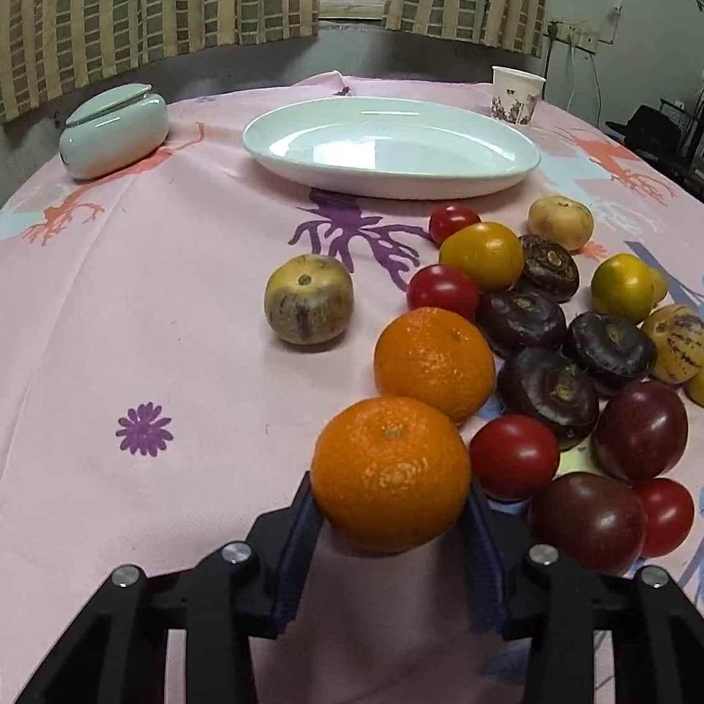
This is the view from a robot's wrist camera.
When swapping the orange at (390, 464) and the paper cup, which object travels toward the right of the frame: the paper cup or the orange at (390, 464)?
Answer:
The orange.
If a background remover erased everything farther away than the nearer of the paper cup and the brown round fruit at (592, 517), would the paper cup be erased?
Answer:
Yes.
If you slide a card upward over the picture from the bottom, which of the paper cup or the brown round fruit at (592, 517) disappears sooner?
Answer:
The brown round fruit.
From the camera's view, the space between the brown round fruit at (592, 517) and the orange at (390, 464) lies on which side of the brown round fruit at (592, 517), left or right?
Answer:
Left.
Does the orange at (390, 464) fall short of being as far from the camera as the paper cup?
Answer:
Yes.
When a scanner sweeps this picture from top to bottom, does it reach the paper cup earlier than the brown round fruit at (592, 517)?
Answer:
Yes.
